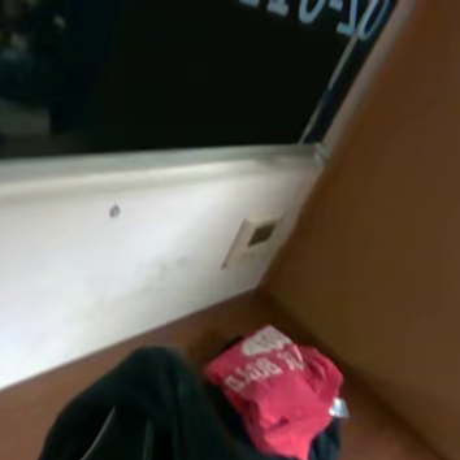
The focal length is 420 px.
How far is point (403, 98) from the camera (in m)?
0.779
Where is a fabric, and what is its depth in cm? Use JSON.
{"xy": [277, 378], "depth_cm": 70.0}
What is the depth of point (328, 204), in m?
0.934
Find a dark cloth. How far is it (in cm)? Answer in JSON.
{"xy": [142, 421], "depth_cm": 6.7}
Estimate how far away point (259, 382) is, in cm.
69.3
